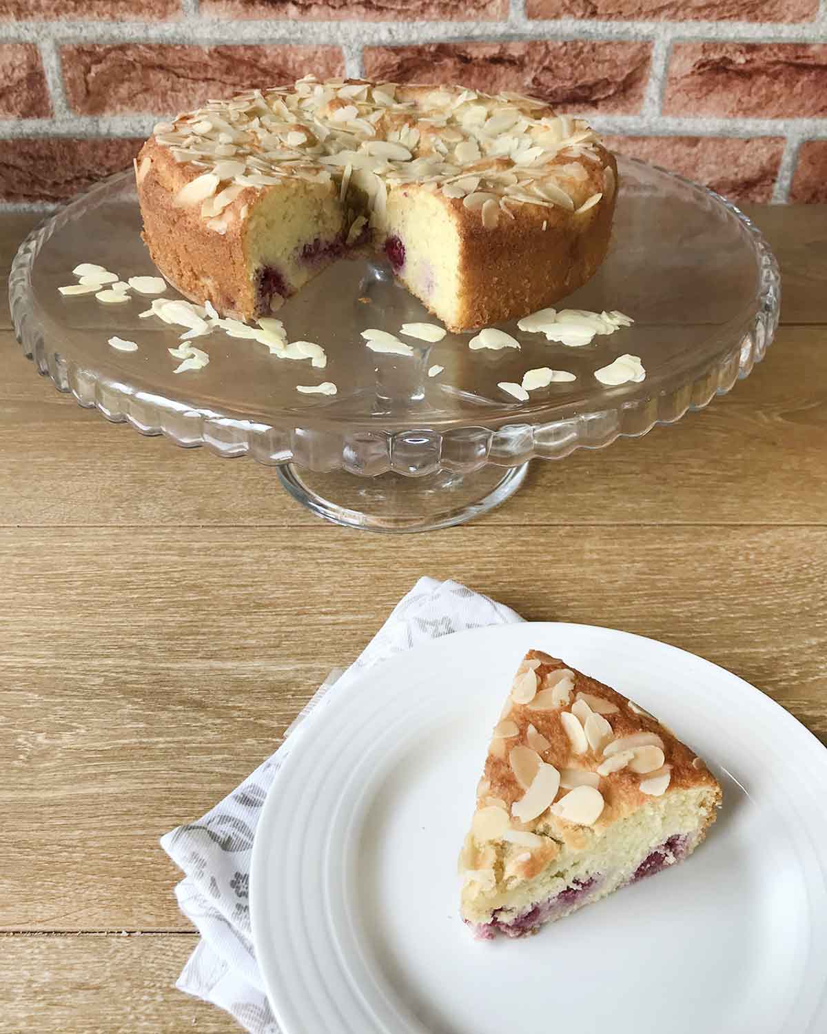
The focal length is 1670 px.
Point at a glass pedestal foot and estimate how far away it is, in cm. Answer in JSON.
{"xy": [402, 496], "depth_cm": 74.8}
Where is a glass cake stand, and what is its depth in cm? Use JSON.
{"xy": [388, 396], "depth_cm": 65.4}
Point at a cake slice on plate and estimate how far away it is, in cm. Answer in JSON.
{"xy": [575, 802], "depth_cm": 56.6}
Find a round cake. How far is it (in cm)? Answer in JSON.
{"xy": [384, 192], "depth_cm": 73.6}
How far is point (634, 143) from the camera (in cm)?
94.7
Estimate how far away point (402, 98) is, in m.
0.79
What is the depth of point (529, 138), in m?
0.75
